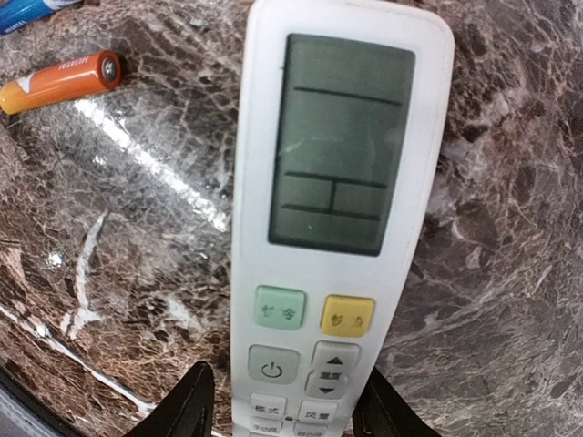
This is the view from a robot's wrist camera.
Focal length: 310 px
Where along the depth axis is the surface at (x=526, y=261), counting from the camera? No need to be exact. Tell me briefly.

About 7cm.

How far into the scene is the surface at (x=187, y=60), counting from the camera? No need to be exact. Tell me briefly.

Maybe 6cm.

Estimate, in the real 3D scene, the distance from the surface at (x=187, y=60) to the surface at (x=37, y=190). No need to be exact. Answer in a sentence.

I'd say 7cm.

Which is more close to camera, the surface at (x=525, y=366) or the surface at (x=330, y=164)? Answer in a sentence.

The surface at (x=330, y=164) sits closer.

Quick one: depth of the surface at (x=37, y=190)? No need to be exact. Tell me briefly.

Roughly 8cm.

